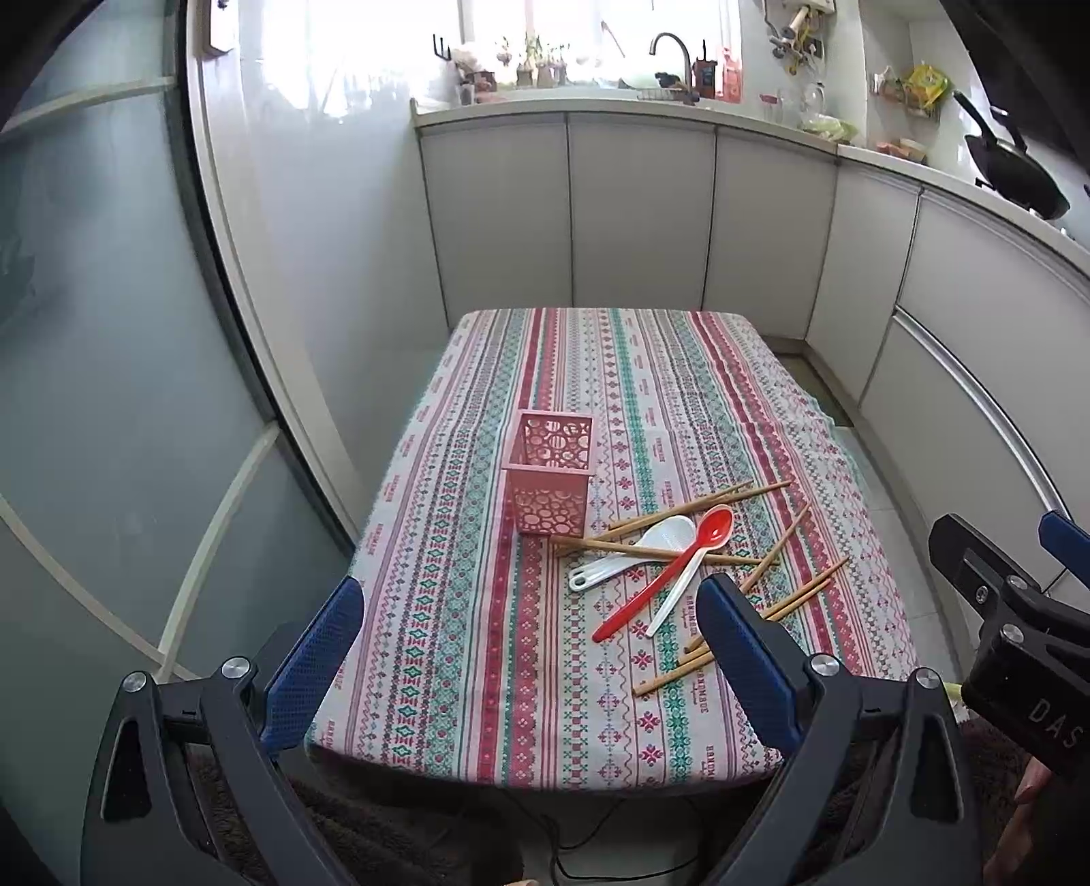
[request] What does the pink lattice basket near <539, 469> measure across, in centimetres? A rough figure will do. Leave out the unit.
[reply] 7
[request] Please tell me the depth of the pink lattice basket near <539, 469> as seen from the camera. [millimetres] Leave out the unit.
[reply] 346
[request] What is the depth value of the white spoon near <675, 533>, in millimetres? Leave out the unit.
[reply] 400
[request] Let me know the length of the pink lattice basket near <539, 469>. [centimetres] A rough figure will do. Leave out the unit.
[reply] 12
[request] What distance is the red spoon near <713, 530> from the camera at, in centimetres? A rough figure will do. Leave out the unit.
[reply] 39
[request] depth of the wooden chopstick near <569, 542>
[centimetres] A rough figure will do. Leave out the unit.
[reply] 39
